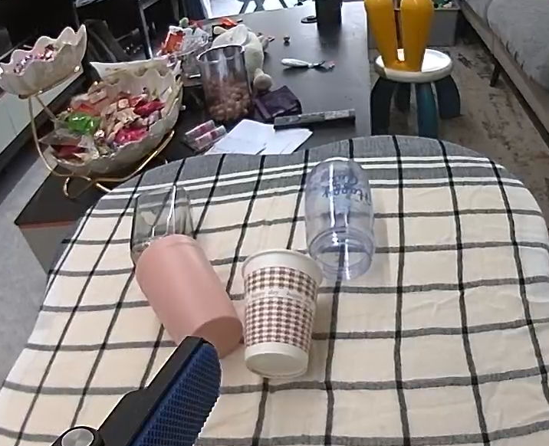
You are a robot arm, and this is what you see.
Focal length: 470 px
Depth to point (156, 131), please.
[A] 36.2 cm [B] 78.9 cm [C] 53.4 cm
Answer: [B] 78.9 cm
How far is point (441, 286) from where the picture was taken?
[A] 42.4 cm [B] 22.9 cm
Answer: [A] 42.4 cm
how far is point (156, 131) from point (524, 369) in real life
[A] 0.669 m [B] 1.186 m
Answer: [A] 0.669 m
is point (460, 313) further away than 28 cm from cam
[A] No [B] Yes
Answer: [B] Yes
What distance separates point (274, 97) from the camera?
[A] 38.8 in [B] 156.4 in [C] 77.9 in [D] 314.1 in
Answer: [A] 38.8 in
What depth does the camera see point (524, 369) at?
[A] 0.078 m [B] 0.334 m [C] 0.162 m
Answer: [B] 0.334 m
